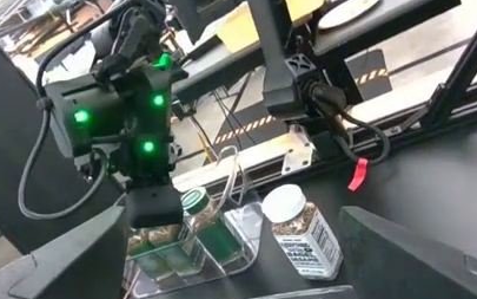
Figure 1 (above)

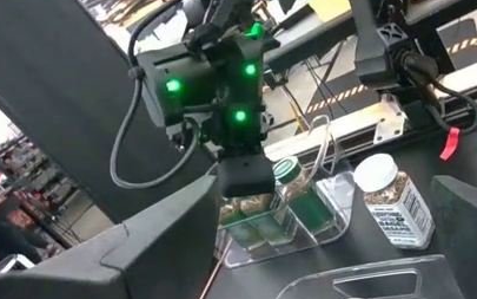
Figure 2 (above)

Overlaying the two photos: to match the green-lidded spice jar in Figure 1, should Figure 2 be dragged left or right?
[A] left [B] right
A
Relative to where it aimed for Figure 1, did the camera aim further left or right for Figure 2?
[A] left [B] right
A
